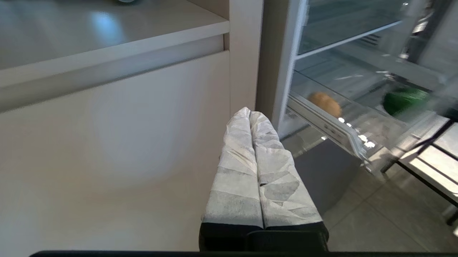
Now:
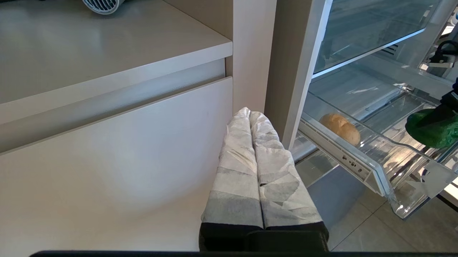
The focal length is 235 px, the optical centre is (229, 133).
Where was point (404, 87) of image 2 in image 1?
[387, 74]
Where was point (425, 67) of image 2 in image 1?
[406, 56]
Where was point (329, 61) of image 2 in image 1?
[311, 45]
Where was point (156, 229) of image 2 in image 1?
[164, 187]
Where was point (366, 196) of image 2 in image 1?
[358, 184]
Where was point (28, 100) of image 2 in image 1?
[77, 57]
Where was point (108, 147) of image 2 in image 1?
[130, 103]
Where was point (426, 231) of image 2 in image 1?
[415, 216]
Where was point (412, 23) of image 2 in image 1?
[388, 15]
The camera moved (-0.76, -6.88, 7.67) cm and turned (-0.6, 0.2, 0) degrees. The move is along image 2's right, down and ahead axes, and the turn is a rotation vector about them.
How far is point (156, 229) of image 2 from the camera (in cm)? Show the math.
Match in image 1: (164, 187)
Lens distortion: small
Corrected for the turn = (164, 187) rotated by (0.6, -0.2, 0) degrees = (163, 184)
Disparity in y = 184 - 229 = -45 px
Pixels from centre = 184 - 133 = 51 px
Depth = (focal length * move down - pixels from centre * move ahead) / disparity = (235 * (-6.88) - 51 * 7.67) / (-45) = (-1616.8 - 391.17) / (-45) = -2007.97 / (-45) = 44.6 cm
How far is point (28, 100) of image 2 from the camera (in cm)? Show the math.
Match in image 1: (77, 57)
Lens distortion: small
Corrected for the turn = (77, 57) rotated by (0.6, -0.2, 0) degrees = (75, 54)
Disparity in x = 75 - 28 = 47 px
Pixels from centre = 75 - 229 = -154 px
Depth = (focal length * move right - pixels from centre * move ahead) / disparity = (235 * (-0.76) - (-154) * 7.67) / 47 = (-178.6 - (-1181.18)) / 47 = 1002.58 / 47 = 21.3 cm
